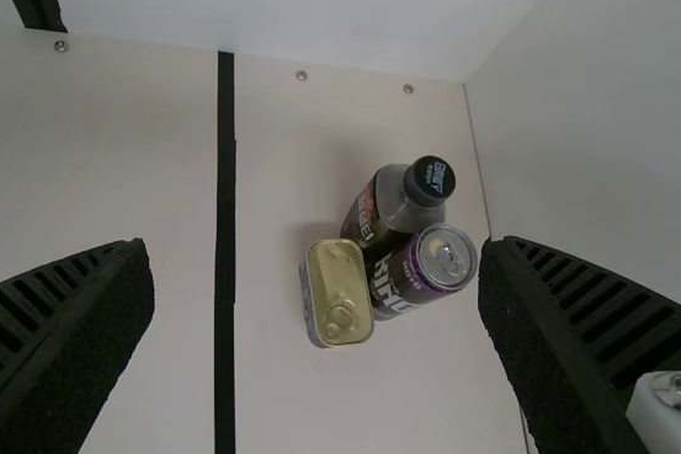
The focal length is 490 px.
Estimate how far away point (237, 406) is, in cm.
43.5
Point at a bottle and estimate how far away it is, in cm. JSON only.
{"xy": [403, 199], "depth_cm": 40.4}
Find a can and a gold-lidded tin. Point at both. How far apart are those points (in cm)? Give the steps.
Can: at (436, 265), depth ≈ 37.8 cm
Gold-lidded tin: at (334, 288), depth ≈ 45.1 cm
Difference across the image ≈ 8.7 cm
Depth difference = 45.1 - 37.8 = 7.3 cm
Total distance = sqrt(difference across the image^2 + depth difference^2) = sqrt(8.7^2 + 7.3^2) = 11.4 cm
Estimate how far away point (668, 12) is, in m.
0.374
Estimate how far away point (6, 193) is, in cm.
43.8
